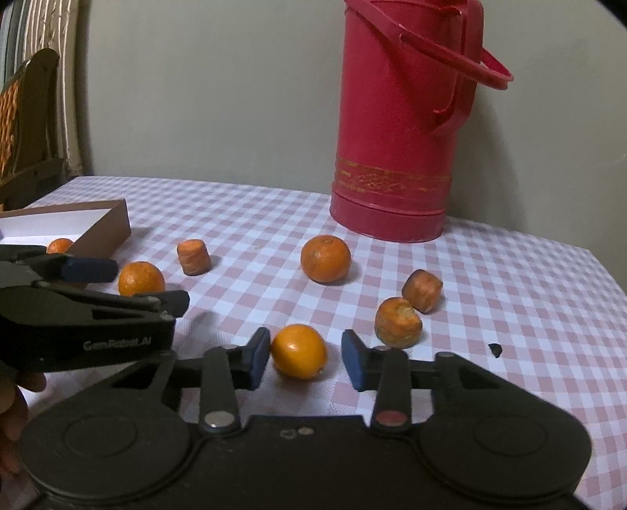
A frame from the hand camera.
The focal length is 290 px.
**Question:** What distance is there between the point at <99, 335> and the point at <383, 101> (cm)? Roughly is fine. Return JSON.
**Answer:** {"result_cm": 30}

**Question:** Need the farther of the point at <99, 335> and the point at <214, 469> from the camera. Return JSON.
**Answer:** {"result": "point at <99, 335>"}

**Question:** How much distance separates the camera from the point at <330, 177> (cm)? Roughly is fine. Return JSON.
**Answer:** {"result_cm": 47}

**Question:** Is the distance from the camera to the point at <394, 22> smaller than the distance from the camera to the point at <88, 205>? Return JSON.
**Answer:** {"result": true}

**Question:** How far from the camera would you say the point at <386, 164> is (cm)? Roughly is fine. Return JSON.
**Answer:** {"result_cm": 29}

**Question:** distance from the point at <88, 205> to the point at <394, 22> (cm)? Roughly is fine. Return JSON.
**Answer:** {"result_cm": 39}

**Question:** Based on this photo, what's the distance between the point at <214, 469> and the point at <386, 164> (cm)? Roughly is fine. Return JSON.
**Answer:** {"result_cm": 30}

